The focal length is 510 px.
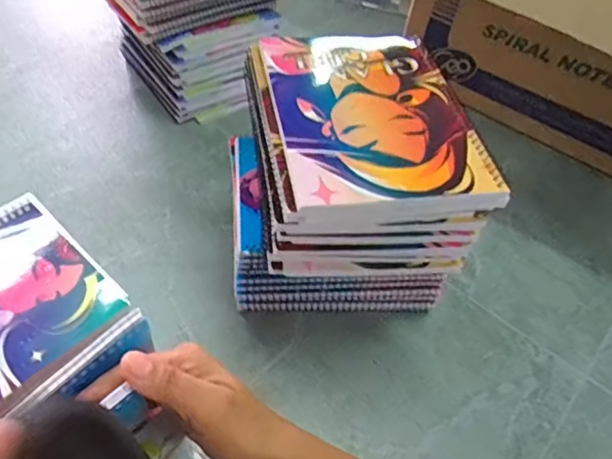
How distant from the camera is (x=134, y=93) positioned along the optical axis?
722mm

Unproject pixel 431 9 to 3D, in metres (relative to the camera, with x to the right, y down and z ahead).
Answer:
(0.174, -0.307, 0.721)

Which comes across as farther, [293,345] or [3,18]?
[3,18]

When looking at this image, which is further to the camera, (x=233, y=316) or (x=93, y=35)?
(x=93, y=35)

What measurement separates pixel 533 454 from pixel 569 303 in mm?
184

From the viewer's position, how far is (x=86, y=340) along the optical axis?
35.6 centimetres

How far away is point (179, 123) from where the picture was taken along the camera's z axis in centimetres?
69.5

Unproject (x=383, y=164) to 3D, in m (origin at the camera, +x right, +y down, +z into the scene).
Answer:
(0.053, -0.045, 0.361)

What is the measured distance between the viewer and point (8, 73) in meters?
0.75

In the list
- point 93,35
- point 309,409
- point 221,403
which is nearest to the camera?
point 221,403

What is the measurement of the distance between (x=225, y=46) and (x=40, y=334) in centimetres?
44.8

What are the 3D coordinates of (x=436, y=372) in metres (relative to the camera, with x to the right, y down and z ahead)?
(0.122, 0.135, 0.499)

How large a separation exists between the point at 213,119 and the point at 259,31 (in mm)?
132

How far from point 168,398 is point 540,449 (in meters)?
0.36

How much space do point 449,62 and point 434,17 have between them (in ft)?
0.23

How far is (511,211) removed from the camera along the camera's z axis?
64.9cm

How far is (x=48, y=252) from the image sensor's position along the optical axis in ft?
1.31

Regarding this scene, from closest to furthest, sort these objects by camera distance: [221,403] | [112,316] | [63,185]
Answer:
[221,403] < [112,316] < [63,185]

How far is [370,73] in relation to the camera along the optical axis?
428mm

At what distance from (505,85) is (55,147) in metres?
0.62

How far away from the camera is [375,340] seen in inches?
20.11

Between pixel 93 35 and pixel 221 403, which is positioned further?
pixel 93 35

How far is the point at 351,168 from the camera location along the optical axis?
1.159 feet
